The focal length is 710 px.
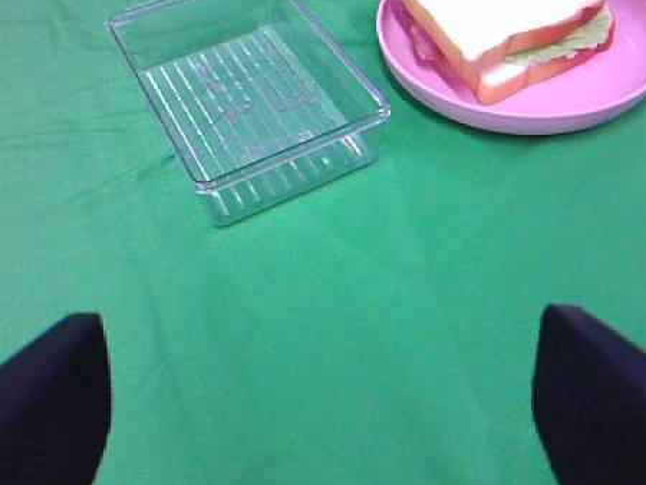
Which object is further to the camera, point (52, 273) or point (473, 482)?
point (52, 273)

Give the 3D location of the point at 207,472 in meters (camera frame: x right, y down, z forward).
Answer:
(-0.057, 0.112, 0.362)

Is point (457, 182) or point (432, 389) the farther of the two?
point (457, 182)

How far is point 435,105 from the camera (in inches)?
18.91

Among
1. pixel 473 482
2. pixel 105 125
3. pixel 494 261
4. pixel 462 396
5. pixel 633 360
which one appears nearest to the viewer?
pixel 633 360

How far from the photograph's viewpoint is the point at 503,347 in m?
0.393

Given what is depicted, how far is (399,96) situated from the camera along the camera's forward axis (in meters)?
0.510

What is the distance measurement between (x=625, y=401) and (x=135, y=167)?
428mm

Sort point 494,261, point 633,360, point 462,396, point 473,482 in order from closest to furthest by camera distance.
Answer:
1. point 633,360
2. point 473,482
3. point 462,396
4. point 494,261

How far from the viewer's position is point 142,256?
438 millimetres

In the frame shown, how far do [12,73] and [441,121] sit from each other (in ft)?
1.088

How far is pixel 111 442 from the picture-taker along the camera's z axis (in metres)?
0.373

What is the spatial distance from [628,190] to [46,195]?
1.236ft

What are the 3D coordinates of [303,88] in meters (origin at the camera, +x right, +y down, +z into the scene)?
(-0.014, -0.115, 0.518)

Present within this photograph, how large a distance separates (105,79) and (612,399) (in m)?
0.504

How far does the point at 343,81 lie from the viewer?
471mm

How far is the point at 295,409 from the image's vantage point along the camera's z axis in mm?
378

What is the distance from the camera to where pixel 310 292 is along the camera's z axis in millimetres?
418

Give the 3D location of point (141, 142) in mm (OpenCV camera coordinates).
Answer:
(-128, -70, 493)

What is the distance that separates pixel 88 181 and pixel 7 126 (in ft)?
0.290

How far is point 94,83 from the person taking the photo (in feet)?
1.743

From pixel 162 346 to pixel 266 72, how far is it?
0.759ft

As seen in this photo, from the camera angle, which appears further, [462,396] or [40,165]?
[40,165]
